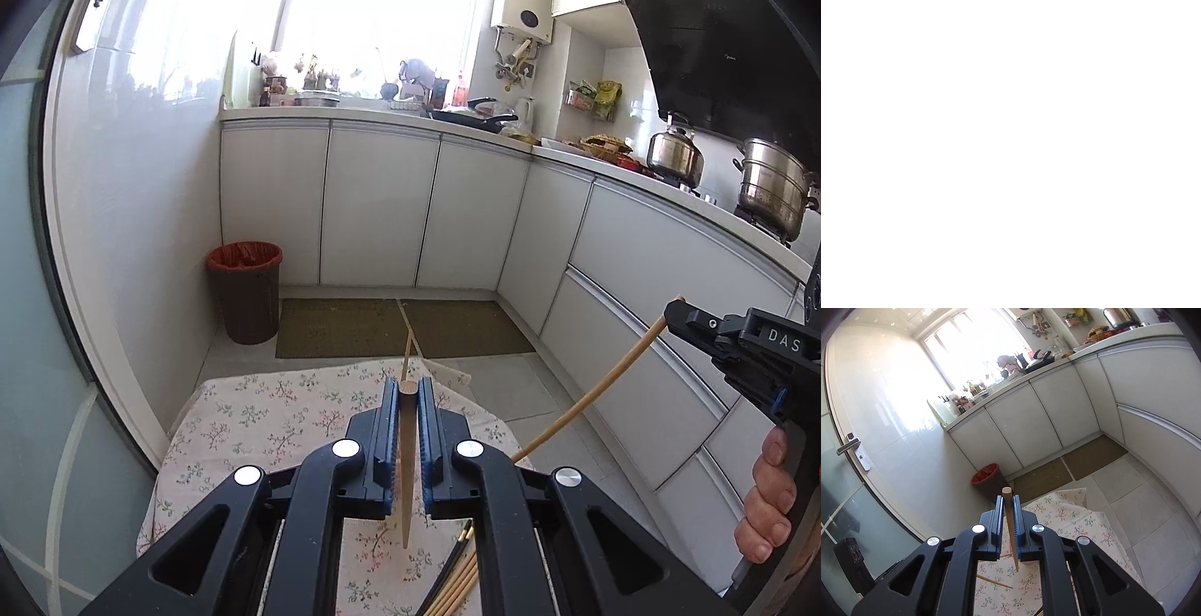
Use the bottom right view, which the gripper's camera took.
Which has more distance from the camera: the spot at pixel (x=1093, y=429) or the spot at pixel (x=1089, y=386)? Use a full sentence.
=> Comparing the spot at pixel (x=1093, y=429) and the spot at pixel (x=1089, y=386), the more distant object is the spot at pixel (x=1093, y=429).
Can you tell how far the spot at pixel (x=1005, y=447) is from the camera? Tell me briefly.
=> The spot at pixel (x=1005, y=447) sits 48.8 in from the camera.
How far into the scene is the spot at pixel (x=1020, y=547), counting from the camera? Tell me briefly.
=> The depth of the spot at pixel (x=1020, y=547) is 2.6 in.
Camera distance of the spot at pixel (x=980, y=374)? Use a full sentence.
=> In camera coordinates, the spot at pixel (x=980, y=374) has a depth of 58.3 in.
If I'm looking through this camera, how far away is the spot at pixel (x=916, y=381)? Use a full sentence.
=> The camera is separated from the spot at pixel (x=916, y=381) by 38.3 in.
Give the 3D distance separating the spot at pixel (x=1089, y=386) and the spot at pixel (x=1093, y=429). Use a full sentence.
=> Going straight from the spot at pixel (x=1089, y=386) to the spot at pixel (x=1093, y=429) covers 16.0 in.
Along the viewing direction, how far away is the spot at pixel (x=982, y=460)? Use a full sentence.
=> As far as I can tell, the spot at pixel (x=982, y=460) is 51.7 in from the camera.
